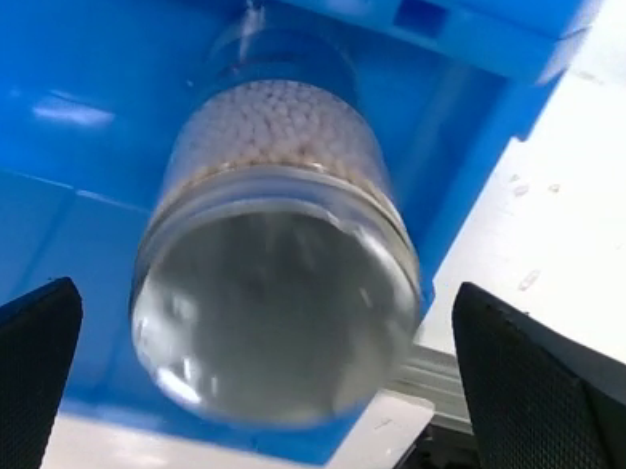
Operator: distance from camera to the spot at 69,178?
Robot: Roughly 26.9 cm.
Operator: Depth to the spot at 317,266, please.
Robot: Roughly 11.4 cm.
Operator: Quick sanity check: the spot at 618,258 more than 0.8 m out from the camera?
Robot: Nope.
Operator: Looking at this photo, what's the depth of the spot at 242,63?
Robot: Roughly 17.8 cm.
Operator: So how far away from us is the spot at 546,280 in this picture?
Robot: Roughly 31.5 cm.
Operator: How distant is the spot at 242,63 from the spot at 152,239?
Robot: Roughly 7.9 cm.
